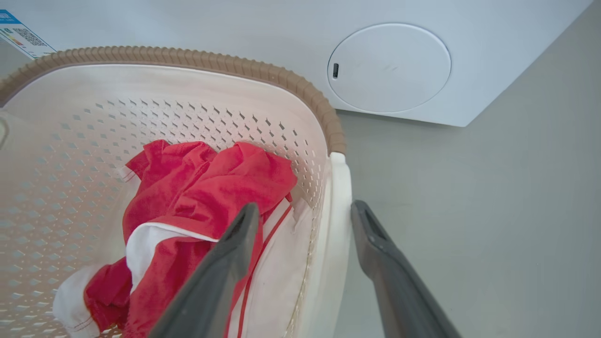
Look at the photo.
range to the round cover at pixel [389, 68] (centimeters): 19.9
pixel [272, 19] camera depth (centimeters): 17.6
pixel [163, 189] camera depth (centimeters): 25.6
